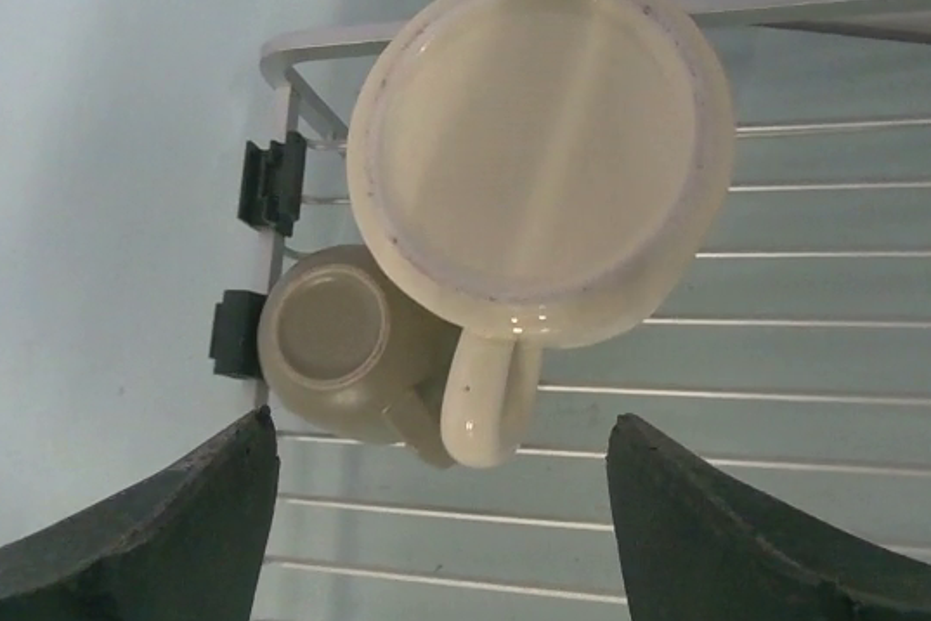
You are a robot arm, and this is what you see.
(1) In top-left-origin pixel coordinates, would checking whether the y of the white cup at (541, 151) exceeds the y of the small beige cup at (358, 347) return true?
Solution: No
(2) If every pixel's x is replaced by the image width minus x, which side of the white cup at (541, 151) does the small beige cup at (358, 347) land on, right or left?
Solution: Right
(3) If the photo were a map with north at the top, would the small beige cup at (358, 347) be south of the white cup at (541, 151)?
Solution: Yes
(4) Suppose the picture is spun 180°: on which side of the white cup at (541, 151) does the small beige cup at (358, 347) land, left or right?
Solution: Right
